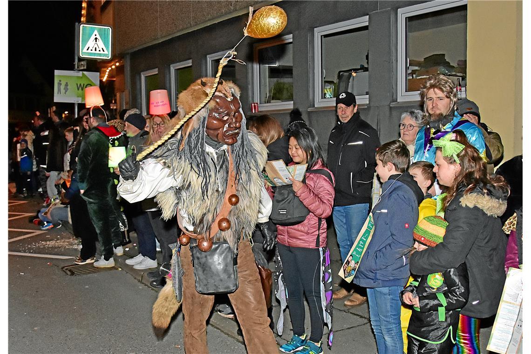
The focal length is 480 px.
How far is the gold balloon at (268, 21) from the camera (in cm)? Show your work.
Edges: (248, 22), (287, 22)
Real size: about 26.6 cm
Size in pixels = 287 - 248 = 39 px
Distance from the camera = focal length * real size / size in pixels = 480 * 26.6 / 39 = 327.4 cm
